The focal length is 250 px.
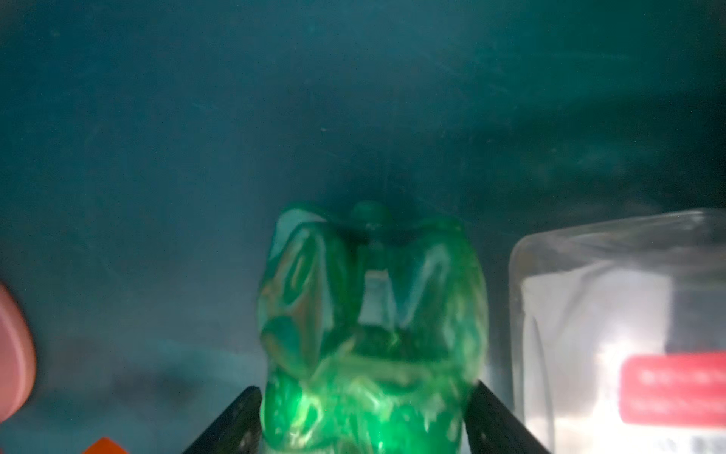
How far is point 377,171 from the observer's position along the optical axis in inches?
3.57

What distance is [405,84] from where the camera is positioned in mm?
84

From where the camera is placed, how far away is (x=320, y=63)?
0.08 metres

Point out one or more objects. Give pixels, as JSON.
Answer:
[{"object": "red label", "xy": [677, 389]}, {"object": "small crumpled green bottle", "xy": [369, 314]}]

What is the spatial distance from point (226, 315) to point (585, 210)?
0.464 feet

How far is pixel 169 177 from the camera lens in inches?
3.79

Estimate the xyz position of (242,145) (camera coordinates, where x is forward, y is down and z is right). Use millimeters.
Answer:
(92, -36, -42)

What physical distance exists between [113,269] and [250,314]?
6.0 centimetres

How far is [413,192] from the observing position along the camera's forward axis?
3.60 inches

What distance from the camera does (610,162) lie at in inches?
3.34

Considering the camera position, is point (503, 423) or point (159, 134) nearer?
point (503, 423)

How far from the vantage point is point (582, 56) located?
79 millimetres

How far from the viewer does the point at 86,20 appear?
86mm

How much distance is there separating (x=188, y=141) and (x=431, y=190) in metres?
0.09

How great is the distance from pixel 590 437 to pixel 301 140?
0.16 metres

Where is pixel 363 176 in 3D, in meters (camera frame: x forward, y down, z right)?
(0.091, -0.025, 0.002)

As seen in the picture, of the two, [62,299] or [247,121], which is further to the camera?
[62,299]

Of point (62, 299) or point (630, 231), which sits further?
point (62, 299)
